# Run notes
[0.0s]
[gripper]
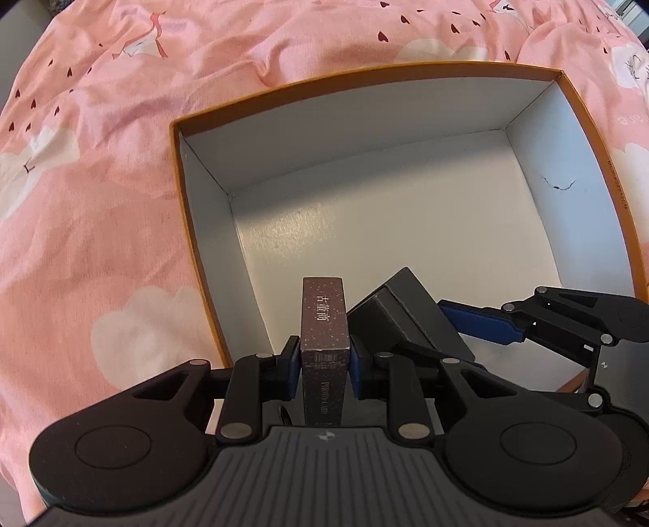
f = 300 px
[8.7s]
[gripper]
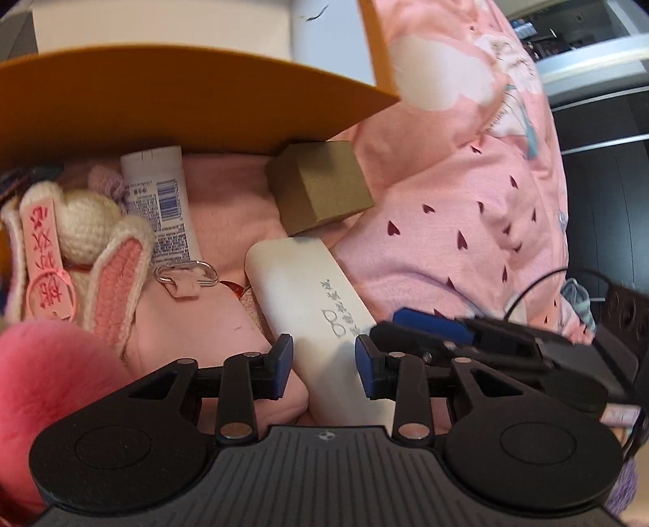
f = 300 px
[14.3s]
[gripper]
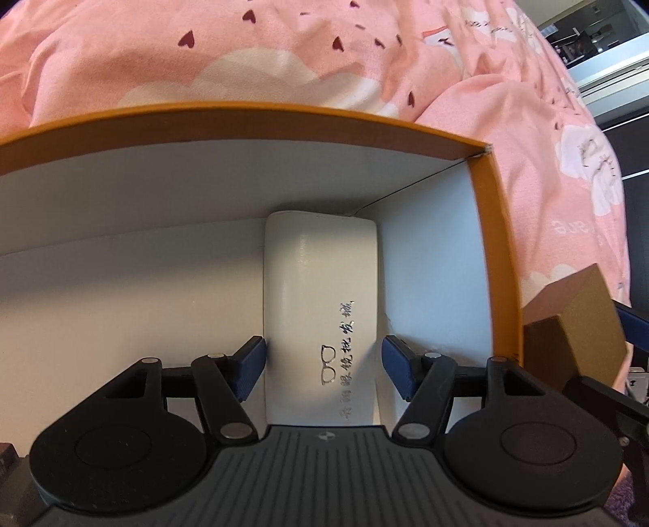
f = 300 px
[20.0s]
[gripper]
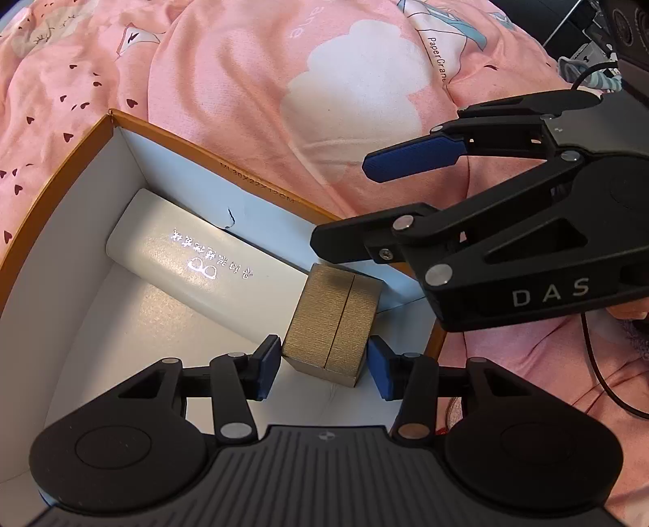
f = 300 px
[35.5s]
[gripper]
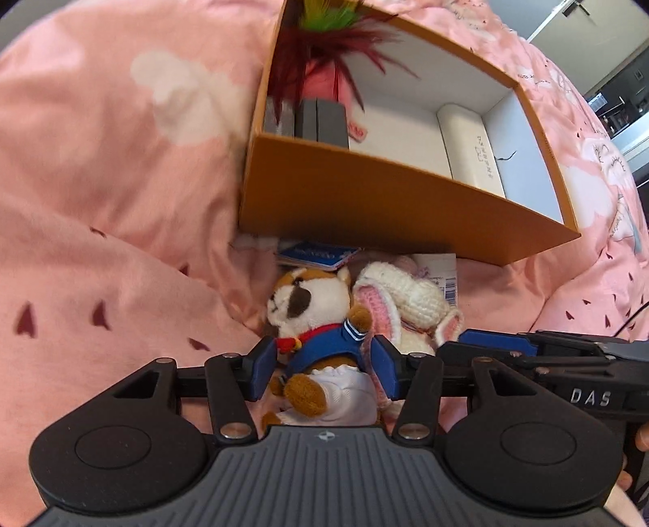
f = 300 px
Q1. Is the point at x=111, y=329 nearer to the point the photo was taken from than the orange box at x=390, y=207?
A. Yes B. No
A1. A.

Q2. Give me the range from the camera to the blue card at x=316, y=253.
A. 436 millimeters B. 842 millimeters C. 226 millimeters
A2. C.

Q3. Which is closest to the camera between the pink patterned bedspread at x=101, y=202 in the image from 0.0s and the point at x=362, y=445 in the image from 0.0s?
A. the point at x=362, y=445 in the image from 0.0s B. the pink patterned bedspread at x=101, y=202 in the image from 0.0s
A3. A.

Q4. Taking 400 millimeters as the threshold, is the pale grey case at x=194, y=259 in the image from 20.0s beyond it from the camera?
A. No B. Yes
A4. A.

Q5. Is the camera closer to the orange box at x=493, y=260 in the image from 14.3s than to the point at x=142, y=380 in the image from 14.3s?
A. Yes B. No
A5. B.

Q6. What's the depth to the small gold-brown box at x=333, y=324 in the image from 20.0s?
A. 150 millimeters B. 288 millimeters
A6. A.

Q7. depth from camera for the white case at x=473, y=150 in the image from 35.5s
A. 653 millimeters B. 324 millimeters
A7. B.

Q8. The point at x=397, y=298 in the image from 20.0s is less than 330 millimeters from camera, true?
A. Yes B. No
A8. A.

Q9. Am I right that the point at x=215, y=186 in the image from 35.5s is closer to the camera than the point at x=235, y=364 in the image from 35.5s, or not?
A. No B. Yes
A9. A.

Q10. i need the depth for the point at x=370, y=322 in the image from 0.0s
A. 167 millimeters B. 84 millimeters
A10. A.

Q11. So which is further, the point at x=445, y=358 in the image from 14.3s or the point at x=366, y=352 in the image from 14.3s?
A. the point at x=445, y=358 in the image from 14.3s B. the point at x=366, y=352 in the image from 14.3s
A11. B.

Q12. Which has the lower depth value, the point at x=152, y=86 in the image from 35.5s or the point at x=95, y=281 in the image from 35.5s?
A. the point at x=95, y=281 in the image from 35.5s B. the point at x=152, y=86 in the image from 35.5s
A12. A.

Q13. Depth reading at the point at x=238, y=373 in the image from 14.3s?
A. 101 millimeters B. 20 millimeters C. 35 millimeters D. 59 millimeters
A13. A.

